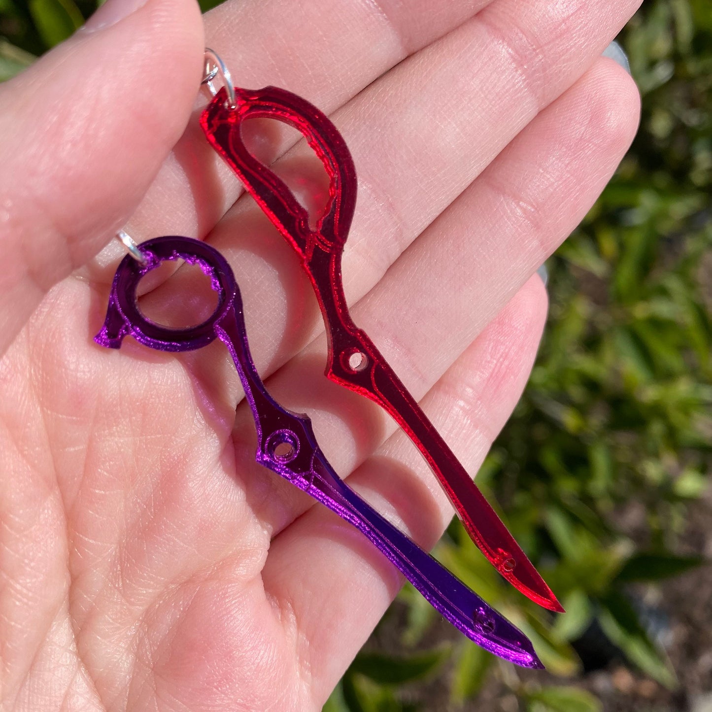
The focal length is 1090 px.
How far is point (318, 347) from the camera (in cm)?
15.9
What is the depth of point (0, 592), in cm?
13.5
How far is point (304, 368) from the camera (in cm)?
15.8
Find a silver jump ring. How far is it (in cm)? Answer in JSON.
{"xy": [214, 72], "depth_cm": 14.5}
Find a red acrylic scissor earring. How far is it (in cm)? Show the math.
Position in the image: (328, 289)
Edge pixels: (209, 50), (550, 609)
Apparent size = √((550 - 209)² + (609 - 50)²) = 655 px
Real size ≈ 9.0 cm
Distance = focal length · real size / apparent size = 1090 · 9.0 / 655 = 15.0 cm
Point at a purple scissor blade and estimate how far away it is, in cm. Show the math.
Position in the image: (297, 440)
Edge pixels: (126, 258), (518, 664)
Apparent size = √((518 - 126)² + (664 - 258)²) = 564 px
Real size ≈ 7.6 cm
Distance = focal length · real size / apparent size = 1090 · 7.6 / 564 = 14.7 cm
